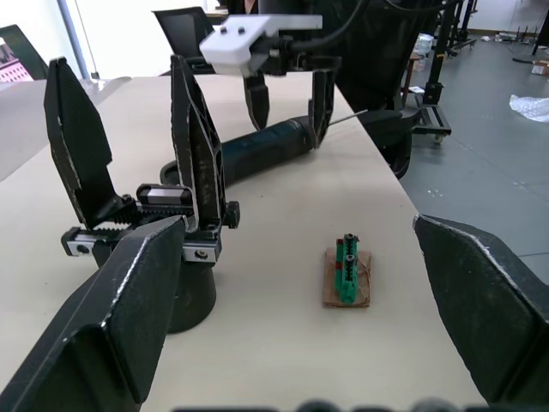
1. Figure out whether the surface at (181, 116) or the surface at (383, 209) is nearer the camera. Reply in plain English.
That would be the surface at (181, 116).
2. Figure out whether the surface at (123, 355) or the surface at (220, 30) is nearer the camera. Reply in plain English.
That would be the surface at (123, 355).
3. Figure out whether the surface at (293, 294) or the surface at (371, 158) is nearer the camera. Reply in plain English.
That would be the surface at (293, 294).
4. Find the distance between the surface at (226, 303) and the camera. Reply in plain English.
Close to 204 mm.
